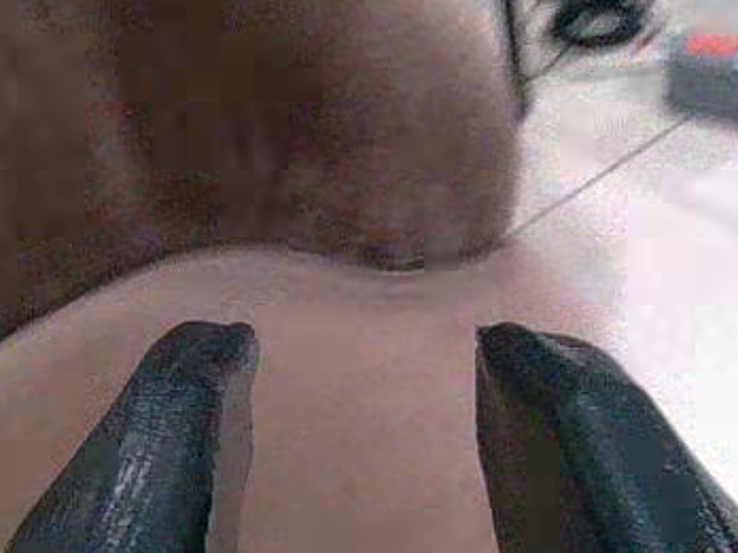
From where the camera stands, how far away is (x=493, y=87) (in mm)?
608

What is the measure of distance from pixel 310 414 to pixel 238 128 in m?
0.24

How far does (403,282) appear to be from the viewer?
69.5cm

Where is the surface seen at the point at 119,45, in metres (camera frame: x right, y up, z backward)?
(-0.193, 0.179, -0.653)

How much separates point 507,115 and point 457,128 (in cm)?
3.7

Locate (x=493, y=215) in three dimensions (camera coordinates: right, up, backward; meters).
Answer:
(0.094, 0.046, -0.668)

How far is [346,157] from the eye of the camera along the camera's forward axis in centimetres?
66.0

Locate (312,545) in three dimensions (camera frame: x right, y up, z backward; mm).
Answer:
(-33, -158, -502)

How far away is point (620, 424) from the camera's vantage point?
7.3 cm

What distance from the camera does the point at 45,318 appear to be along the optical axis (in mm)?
722

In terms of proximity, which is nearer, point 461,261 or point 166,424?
point 166,424

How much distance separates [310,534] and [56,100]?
0.39m

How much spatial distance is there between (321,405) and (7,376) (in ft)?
0.89

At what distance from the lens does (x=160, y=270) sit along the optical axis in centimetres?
75.3

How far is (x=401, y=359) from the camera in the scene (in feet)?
2.02

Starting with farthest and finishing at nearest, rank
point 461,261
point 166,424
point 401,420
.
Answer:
point 461,261, point 401,420, point 166,424

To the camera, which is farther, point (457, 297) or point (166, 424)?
point (457, 297)

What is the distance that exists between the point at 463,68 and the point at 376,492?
292mm

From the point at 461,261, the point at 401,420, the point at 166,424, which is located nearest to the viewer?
the point at 166,424

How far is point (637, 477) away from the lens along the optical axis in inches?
2.66

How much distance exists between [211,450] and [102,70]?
64.4cm

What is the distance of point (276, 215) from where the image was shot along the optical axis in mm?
723

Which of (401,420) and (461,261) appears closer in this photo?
(401,420)
